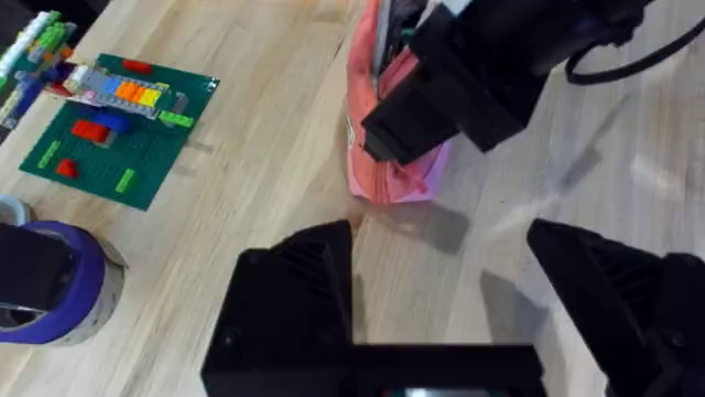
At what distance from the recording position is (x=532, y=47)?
172mm

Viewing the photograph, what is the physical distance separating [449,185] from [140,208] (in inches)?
11.49

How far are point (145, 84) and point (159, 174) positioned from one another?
0.086 meters

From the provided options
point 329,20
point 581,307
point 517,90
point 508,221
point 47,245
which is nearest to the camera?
point 581,307

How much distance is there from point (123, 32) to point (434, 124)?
0.454 m

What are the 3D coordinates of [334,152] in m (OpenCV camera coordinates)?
(-0.015, -0.048, 0.387)

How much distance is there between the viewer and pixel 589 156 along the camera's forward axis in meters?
0.356

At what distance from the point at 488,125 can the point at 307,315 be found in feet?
0.387

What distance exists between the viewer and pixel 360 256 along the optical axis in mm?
341

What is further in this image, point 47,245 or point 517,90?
point 47,245

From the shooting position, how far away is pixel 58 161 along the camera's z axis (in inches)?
16.30

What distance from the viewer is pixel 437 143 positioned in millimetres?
215

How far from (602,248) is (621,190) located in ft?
0.879

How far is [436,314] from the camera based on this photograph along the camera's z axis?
316 mm

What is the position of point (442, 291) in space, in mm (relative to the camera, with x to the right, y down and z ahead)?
(75, 72, 323)

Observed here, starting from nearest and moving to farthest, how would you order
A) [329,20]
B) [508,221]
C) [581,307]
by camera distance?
[581,307] < [508,221] < [329,20]

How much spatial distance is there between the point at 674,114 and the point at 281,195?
1.201 ft

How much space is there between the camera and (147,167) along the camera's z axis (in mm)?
400

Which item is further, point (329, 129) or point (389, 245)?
point (329, 129)

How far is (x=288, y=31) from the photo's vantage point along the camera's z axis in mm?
457

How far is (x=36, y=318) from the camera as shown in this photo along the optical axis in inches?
11.69

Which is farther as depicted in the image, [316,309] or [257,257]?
[257,257]

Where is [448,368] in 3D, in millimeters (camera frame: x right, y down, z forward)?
(26, 43, 104)
